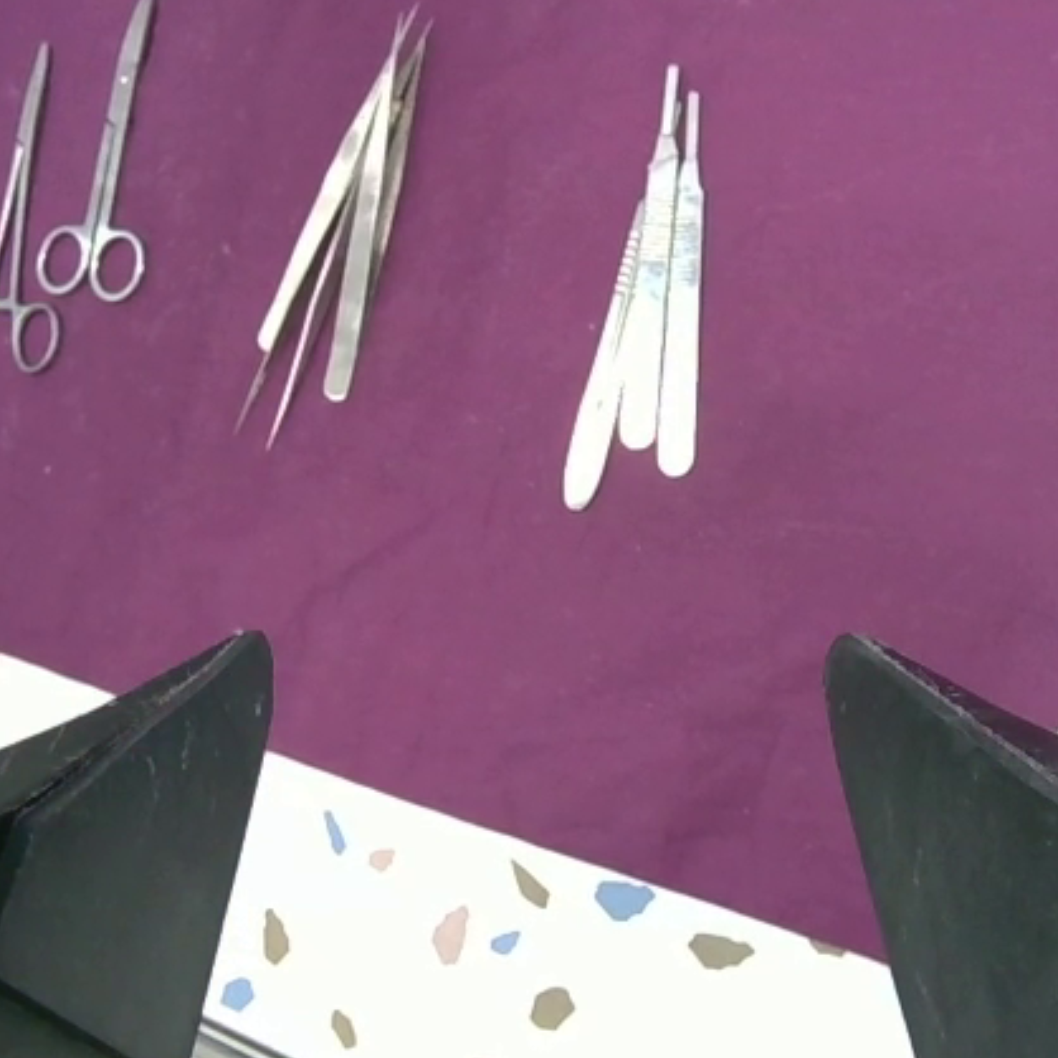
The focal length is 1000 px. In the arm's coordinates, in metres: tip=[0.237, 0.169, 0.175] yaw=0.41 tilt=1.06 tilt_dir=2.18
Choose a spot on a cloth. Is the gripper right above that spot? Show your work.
Cloth: pixel (955, 105)
Spot straight below the gripper: (734, 676)
Offset right in the picture ≈ 0.073 m
Offset up in the picture ≈ 0.168 m
Picture right, in the arm's axes = (cos(yaw), sin(yaw)) = (cos(0.41), sin(0.41)) = (0.917, 0.399)
Picture up, in the arm's axes = (-sin(yaw), cos(yaw)) = (-0.399, 0.917)
Move = offset right × picture right + offset up × picture up = 0.073 × (0.917, 0.399) + 0.168 × (-0.399, 0.917) = (0.000, 0.183) m
New position = tip + move = (0.237, 0.169) + (0.000, 0.183) = (0.237, 0.352) m
Length of the move = √(0.000² + 0.183²) = 0.183 m
Lined up (within 0.02 m)? 0.183 ≥ 0.02, so no
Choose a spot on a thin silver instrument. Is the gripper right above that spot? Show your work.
Thin silver instrument: pixel (11, 226)
Spot straight below the gripper: (734, 676)
Offset right in the picture ≈ -0.294 m
Offset up in the picture ≈ 0.188 m
Picture right, in the arm's axes = (cos(yaw), sin(yaw)) = (cos(0.41), sin(0.41)) = (0.917, 0.399)
Picture up, in the arm's axes = (-sin(yaw), cos(yaw)) = (-0.399, 0.917)
Move = offset right × picture right + offset up × picture up = -0.294 × (0.917, 0.399) + 0.188 × (-0.399, 0.917) = (-0.345, 0.055) m
New position = tip + move = (0.237, 0.169) + (-0.345, 0.055) = (-0.108, 0.224) m
Length of the move = √((-0.345)² + 0.055²) = 0.349 m
Lined up (within 0.02 m)? 0.349 ≥ 0.02, so no
